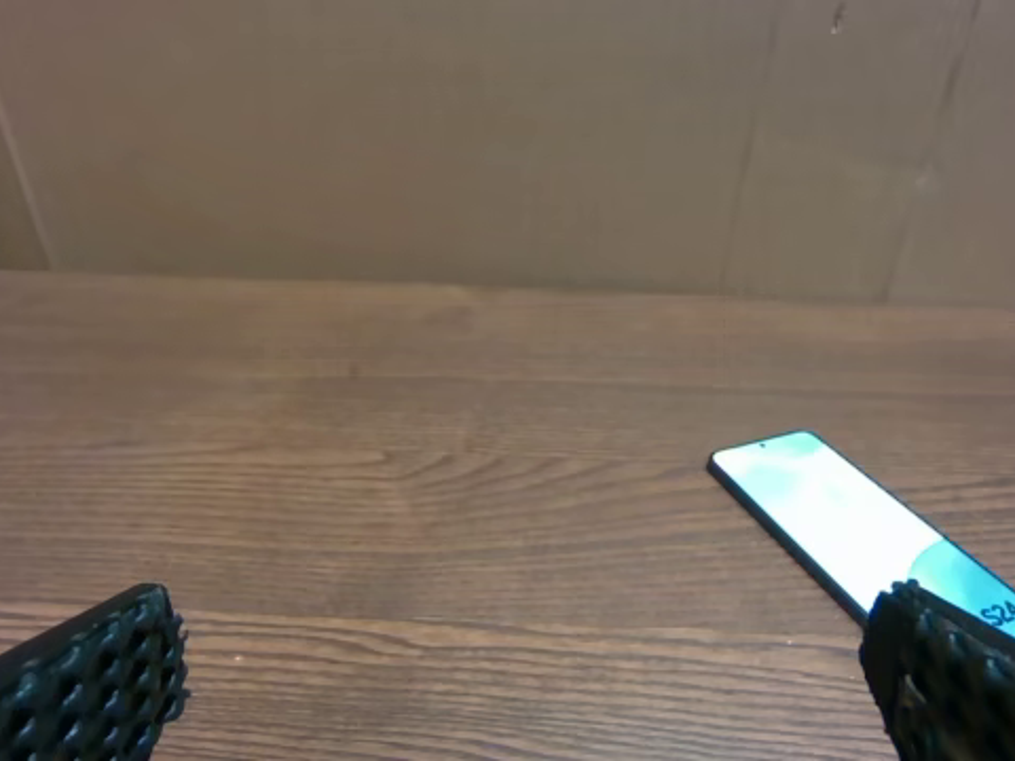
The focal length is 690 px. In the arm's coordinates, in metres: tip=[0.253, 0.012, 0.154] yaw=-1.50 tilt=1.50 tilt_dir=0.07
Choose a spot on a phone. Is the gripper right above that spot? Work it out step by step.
Phone: pixel (851, 531)
Where the gripper would land: below the picture
Error right in the picture ≈ 0.175 m
Error up in the picture ≈ 0.193 m
Picture right, in the arm's axes = (cos(yaw), sin(yaw)) = (cos(-1.50), sin(-1.50)) = (0.071, -0.997)
Picture up, in the arm's axes = (-sin(yaw), cos(yaw)) = (0.997, 0.071)
Move = error right × picture right + error up × picture up = 0.175 × (0.071, -0.997) + 0.193 × (0.997, 0.071) = (0.205, -0.161) m
New position = tip + move = (0.253, 0.012) + (0.205, -0.161) = (0.458, -0.149) m
Length of the move = √(0.205² + (-0.161)²) = 0.261 m
Lined up (within 0.02 m)? 0.261 ≥ 0.02, so no
